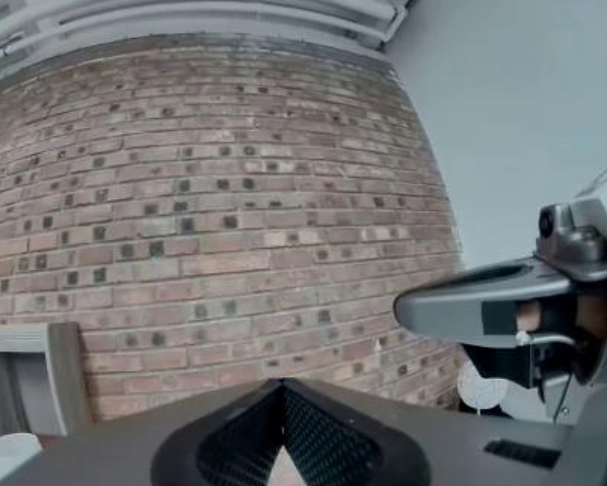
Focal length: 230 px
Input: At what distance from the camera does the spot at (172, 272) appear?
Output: approx. 519 millimeters
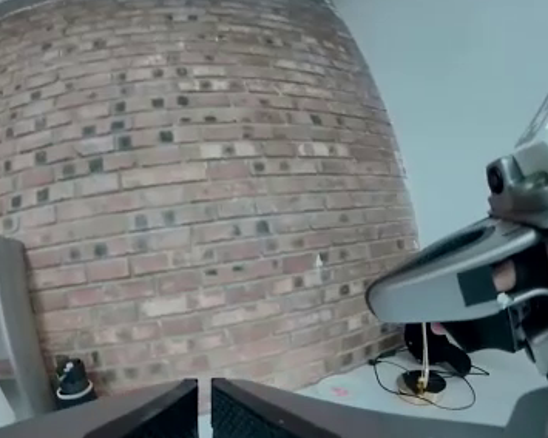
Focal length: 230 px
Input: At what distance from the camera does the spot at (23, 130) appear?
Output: approx. 431 millimeters
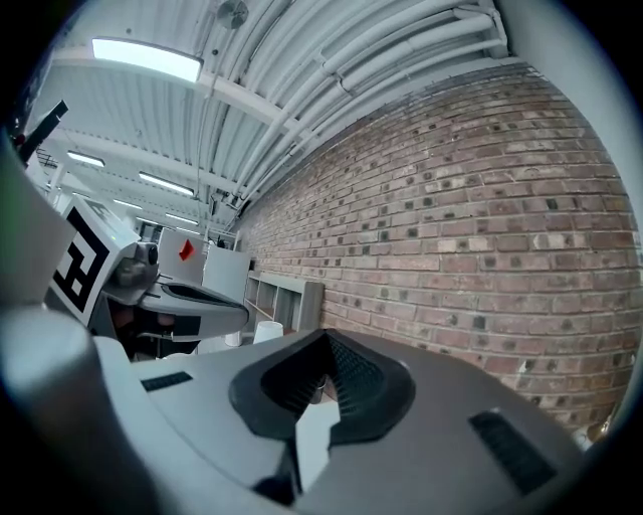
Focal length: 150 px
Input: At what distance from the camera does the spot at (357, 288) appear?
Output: approx. 653 millimeters
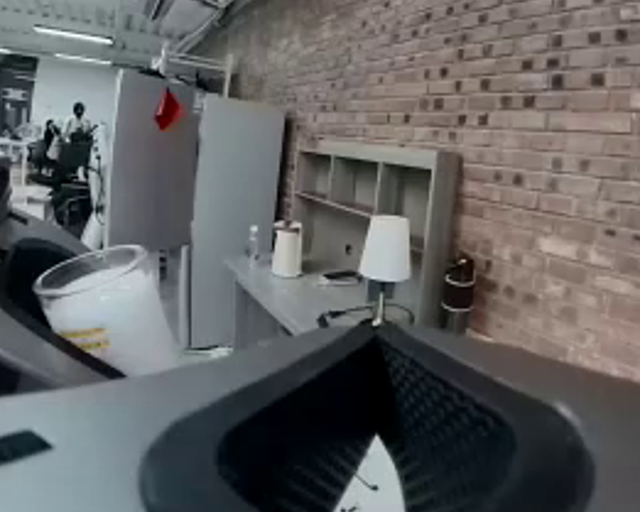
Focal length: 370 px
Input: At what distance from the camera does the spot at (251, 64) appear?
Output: approx. 2634 millimeters
